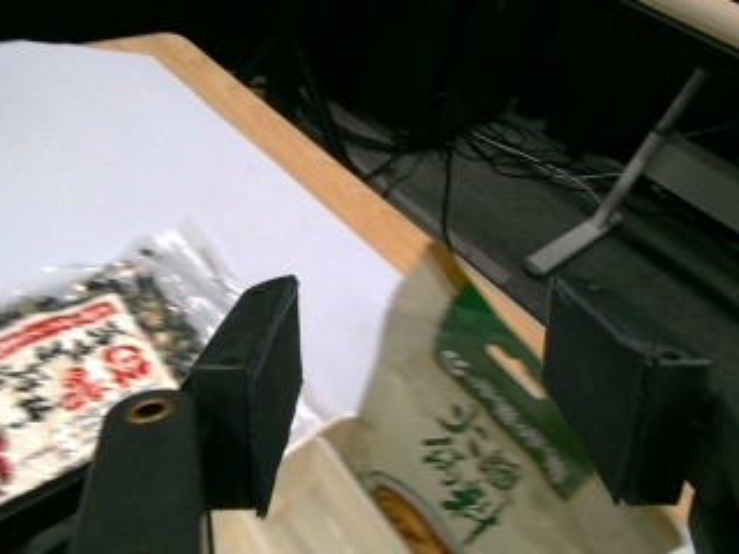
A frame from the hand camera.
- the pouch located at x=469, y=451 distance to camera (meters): 0.209
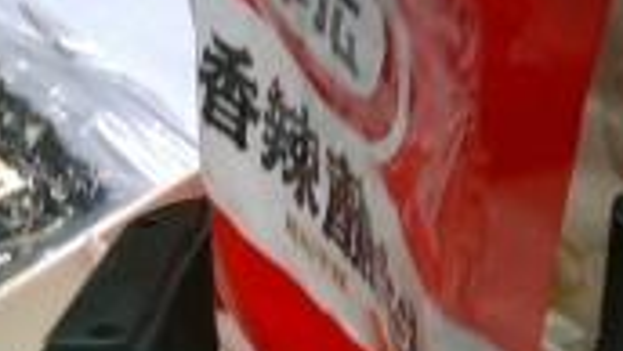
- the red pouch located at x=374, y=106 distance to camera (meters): 0.125
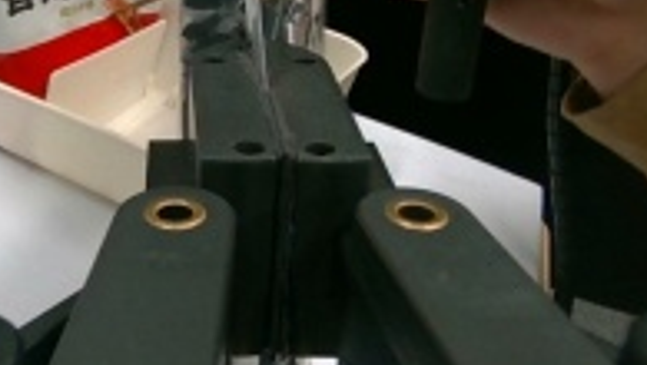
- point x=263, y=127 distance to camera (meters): 0.091
